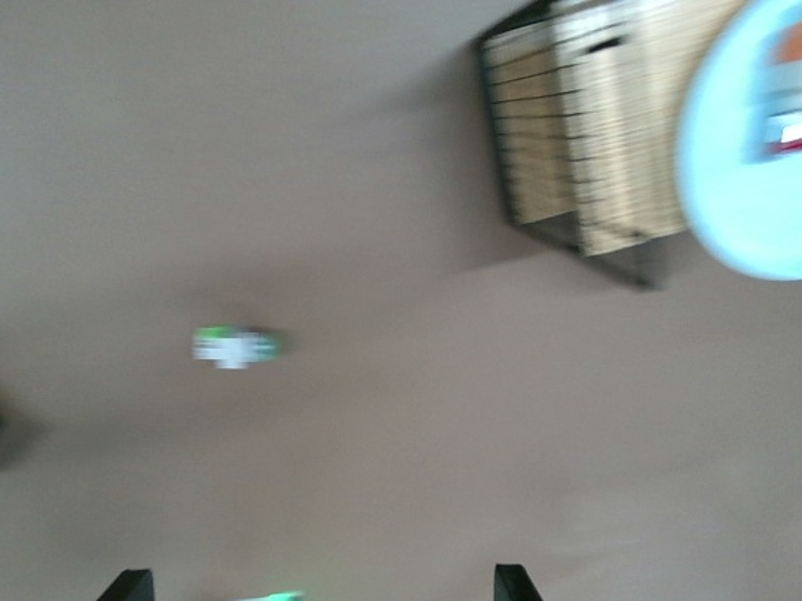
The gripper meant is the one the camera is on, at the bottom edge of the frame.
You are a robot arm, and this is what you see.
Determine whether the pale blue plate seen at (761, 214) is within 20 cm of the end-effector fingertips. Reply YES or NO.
NO

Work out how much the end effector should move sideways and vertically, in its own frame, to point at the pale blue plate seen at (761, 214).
25.9 cm to the right, 13.8 cm up

